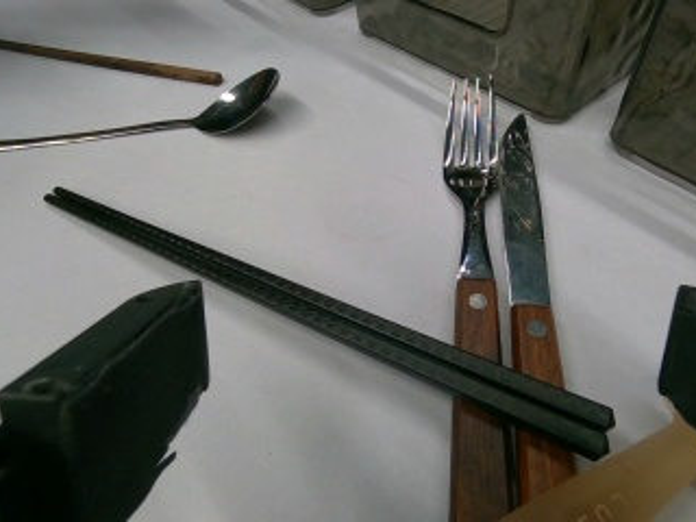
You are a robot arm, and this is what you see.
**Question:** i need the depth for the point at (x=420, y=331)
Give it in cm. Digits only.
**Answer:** 15.4

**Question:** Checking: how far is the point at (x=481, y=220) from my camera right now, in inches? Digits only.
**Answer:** 6.9

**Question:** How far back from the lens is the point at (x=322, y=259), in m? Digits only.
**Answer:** 0.179

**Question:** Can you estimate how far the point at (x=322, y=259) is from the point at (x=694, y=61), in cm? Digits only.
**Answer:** 14.6

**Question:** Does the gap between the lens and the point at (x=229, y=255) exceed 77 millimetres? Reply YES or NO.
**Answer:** YES.

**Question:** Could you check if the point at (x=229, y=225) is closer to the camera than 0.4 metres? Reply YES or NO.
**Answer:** YES.

